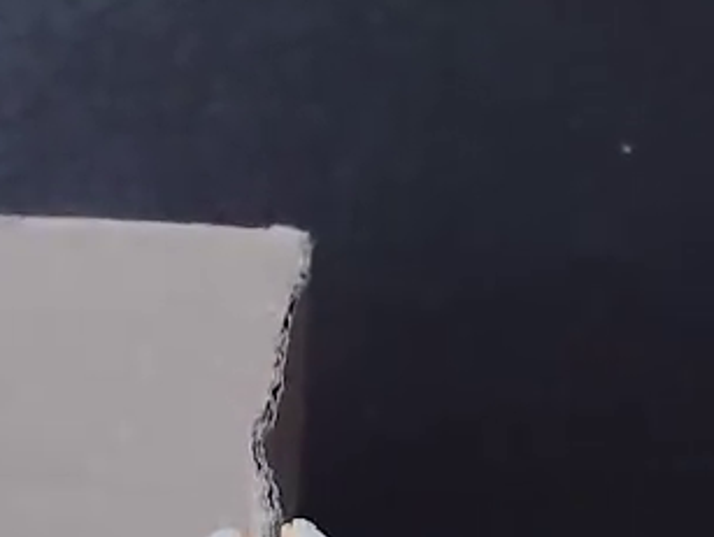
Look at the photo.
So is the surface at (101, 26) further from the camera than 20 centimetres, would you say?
yes
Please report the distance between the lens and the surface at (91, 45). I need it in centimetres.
30.8
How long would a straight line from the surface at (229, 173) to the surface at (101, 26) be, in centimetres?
5.4
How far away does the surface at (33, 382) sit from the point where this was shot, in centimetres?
18.0
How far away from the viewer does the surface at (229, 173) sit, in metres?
0.291
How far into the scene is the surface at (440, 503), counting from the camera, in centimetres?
26.5
